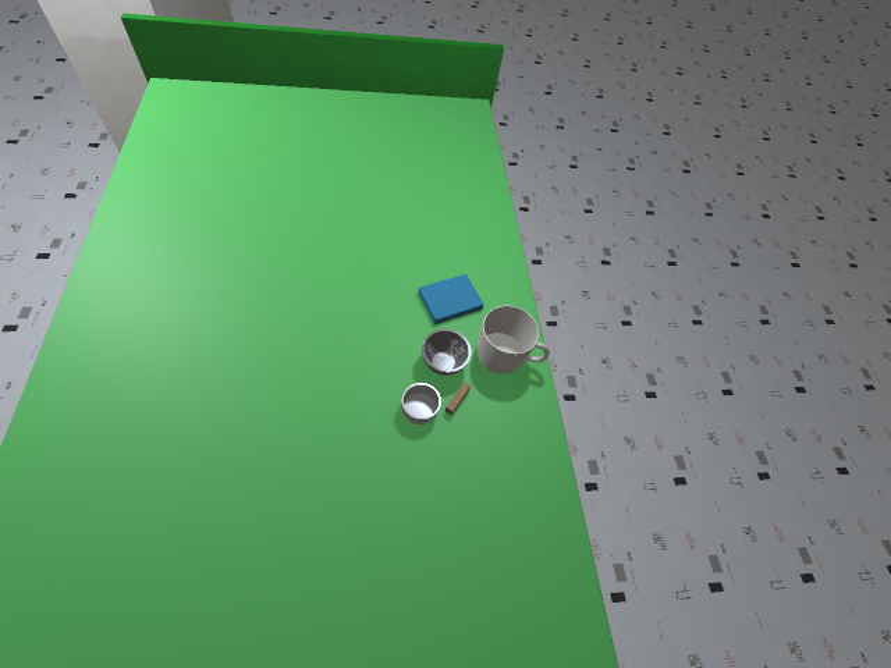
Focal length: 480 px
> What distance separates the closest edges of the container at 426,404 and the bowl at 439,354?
About 0.026 metres.
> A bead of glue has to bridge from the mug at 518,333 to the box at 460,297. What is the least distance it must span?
About 0.052 metres.
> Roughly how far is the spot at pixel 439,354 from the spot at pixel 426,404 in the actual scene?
About 0.101 metres.
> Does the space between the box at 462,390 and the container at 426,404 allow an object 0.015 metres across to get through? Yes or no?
No.
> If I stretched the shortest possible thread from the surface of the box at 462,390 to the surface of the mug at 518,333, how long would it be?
About 0.053 metres.
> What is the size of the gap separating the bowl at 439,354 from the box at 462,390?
About 0.019 metres.
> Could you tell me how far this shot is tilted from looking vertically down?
About 33°.
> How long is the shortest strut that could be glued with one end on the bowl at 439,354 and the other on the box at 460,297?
About 0.040 metres.
